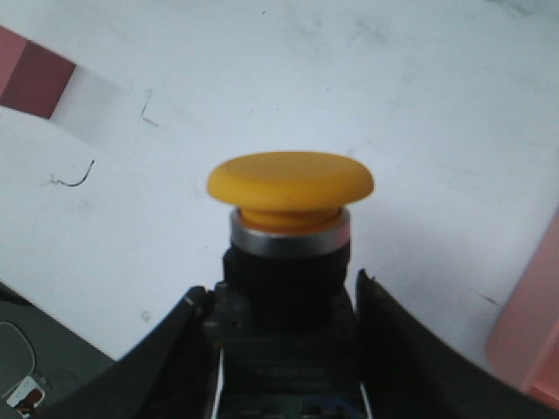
Range to the point at 290,188?
roughly 8.8 cm
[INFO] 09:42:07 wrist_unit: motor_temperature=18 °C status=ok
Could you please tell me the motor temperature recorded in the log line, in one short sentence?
The recorded motor temperature is 18 °C.
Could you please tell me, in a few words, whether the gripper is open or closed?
Can't tell; no jaws are visible.
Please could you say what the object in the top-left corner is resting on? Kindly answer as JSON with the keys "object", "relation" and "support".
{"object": "red block", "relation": "on", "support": "white surface"}
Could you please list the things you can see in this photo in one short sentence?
I can see a black tool with a rounded orange tip, a white surface, a red block, a pinkish-red object at the right edge, and a cable with a small white item at the lower left.
